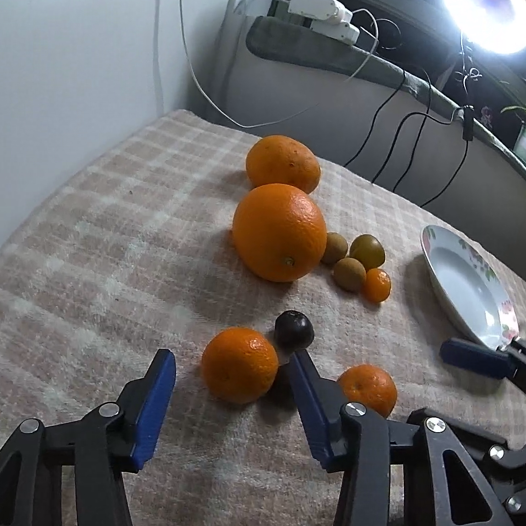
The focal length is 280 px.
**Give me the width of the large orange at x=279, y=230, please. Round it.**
6 centimetres.

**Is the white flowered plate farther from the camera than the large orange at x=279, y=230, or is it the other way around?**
The white flowered plate.

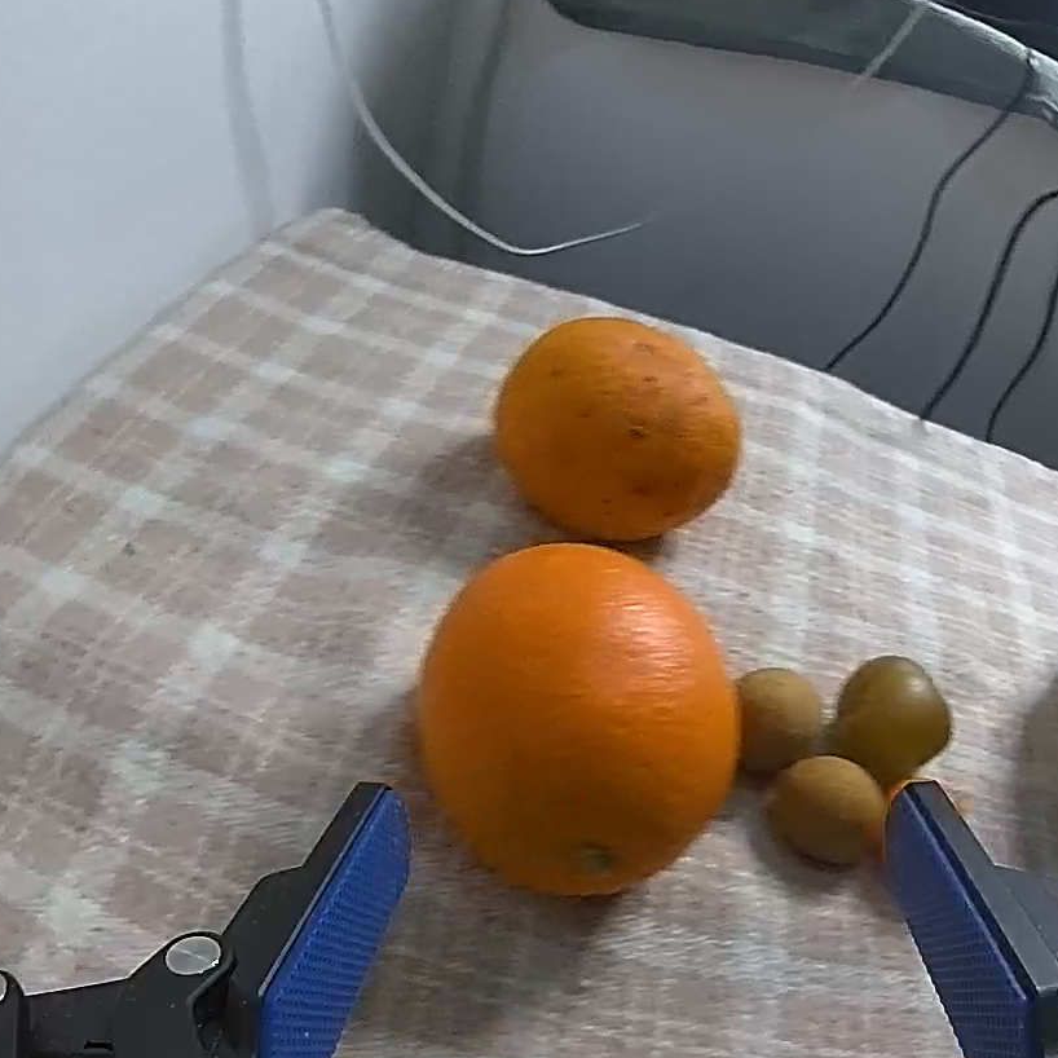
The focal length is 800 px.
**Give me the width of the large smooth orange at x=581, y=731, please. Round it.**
6 centimetres.

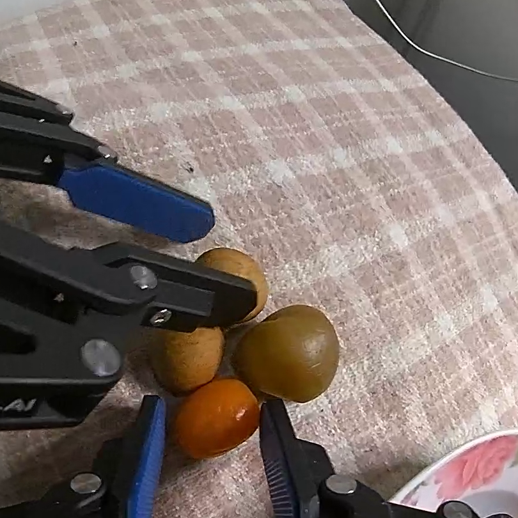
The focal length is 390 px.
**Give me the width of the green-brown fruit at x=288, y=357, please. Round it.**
3 centimetres.

